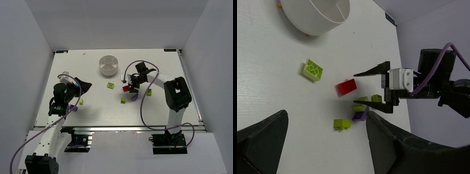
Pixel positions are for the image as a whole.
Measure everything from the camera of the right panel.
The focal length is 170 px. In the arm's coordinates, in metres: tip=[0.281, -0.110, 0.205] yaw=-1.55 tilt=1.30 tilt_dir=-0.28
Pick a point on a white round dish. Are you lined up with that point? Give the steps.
White round dish: pixel (315, 10)
Spot straight below the gripper: (246, 127)
Gap right in the picture ≈ 0.057 m
Gap up in the picture ≈ 0.217 m
Picture right, in the arm's axes = (cos(yaw), sin(yaw)) = (cos(-1.55), sin(-1.55)) = (0.021, -1.000)
Picture up, in the arm's axes = (-sin(yaw), cos(yaw)) = (1.000, 0.021)
Move = gap right × picture right + gap up × picture up = 0.057 × (0.021, -1.000) + 0.217 × (1.000, 0.021) = (0.218, -0.052) m
Goal = tip + move = (0.281, -0.110) + (0.218, -0.052) = (0.499, -0.162) m
Distance to move = √(0.218² + (-0.052)²) = 0.224 m
Lined up (within 0.02 m)? 0.224 ≥ 0.02, so no
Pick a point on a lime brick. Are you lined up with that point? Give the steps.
Lime brick: pixel (313, 69)
Spot straight below the gripper: (246, 127)
Gap right in the picture ≈ 0.116 m
Gap up in the picture ≈ 0.137 m
Picture right, in the arm's axes = (cos(yaw), sin(yaw)) = (cos(-1.55), sin(-1.55)) = (0.021, -1.000)
Picture up, in the arm's axes = (-sin(yaw), cos(yaw)) = (1.000, 0.021)
Move = gap right × picture right + gap up × picture up = 0.116 × (0.021, -1.000) + 0.137 × (1.000, 0.021) = (0.139, -0.113) m
Goal = tip + move = (0.281, -0.110) + (0.139, -0.113) = (0.420, -0.223) m
Distance to move = √(0.139² + (-0.113)²) = 0.179 m
Lined up (within 0.02 m)? 0.179 ≥ 0.02, so no
